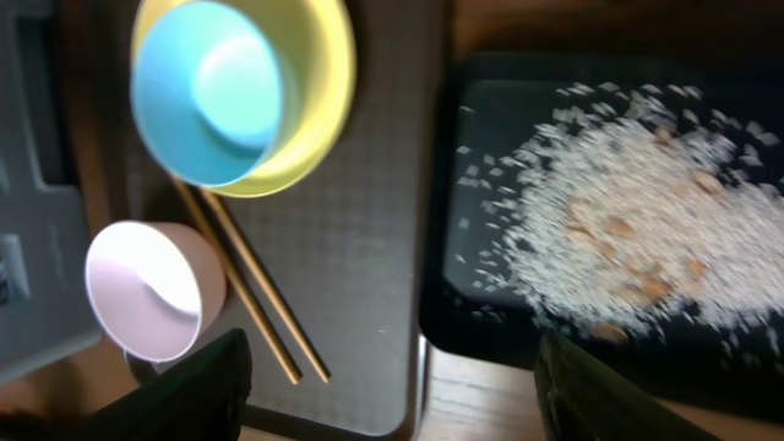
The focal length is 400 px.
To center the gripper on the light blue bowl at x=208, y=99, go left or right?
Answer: Left!
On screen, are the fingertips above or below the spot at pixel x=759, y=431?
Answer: The fingertips appear above the spot at pixel x=759, y=431 in the photo.
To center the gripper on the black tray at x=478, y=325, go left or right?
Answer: Right!
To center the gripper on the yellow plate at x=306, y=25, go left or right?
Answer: Left!
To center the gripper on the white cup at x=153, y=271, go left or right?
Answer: Left!
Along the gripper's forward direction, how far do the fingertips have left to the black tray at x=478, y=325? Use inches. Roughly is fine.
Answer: Something like 6in.
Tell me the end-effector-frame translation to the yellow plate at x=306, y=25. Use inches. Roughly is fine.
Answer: Shift 2in left, 3in up and 9in forward.
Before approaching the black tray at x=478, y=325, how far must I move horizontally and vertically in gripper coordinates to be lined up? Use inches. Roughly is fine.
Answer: Shift 3in right and 5in down.
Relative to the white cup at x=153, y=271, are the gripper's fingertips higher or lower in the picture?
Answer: In the picture, the gripper's fingertips appear lower than the white cup at x=153, y=271.
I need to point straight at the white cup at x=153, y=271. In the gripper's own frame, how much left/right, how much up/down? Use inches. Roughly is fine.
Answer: Move 9in left and 5in down.
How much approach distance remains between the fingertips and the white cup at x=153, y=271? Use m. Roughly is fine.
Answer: Estimated 0.24m.
